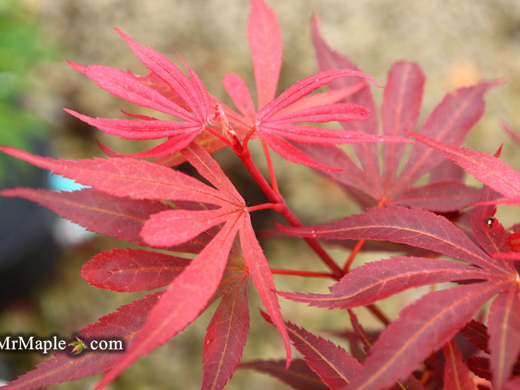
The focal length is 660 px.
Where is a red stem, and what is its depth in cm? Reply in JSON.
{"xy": [292, 217], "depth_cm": 14.8}
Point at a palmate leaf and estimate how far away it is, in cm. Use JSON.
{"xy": [402, 233], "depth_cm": 13.1}
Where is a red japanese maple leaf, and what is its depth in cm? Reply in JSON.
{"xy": [397, 125], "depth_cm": 16.9}
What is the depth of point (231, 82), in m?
0.157
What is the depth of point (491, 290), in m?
0.126
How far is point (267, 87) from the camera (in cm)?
15.3
